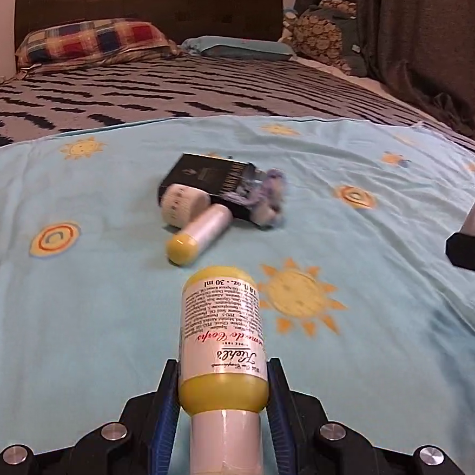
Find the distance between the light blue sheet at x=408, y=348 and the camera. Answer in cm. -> The depth is 18.5 centimeters.
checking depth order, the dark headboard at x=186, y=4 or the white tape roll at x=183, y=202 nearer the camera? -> Pretty sure it's the white tape roll.
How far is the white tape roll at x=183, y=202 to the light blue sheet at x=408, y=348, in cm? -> I'd say 18.8 centimeters.
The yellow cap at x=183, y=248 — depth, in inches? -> Looks like 8.9 inches.
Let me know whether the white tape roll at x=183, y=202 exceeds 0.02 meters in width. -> yes
